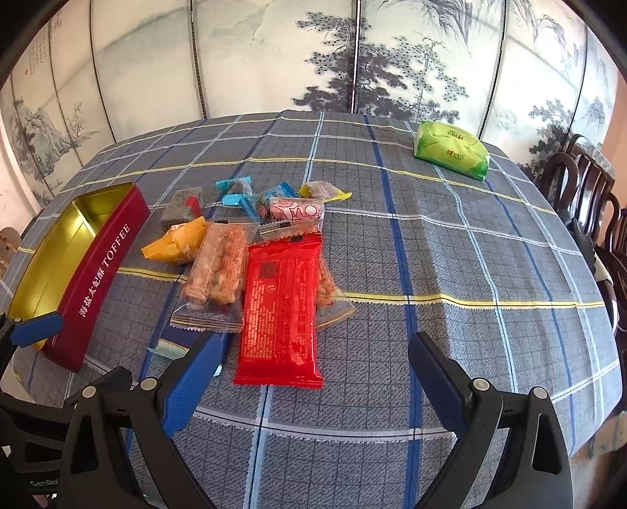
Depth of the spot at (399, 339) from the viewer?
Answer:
0.172 metres.
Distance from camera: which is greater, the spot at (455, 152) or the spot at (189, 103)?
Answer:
The spot at (189, 103).
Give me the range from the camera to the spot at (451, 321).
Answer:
0.178 metres.
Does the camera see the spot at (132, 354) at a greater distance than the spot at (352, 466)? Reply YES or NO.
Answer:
YES.
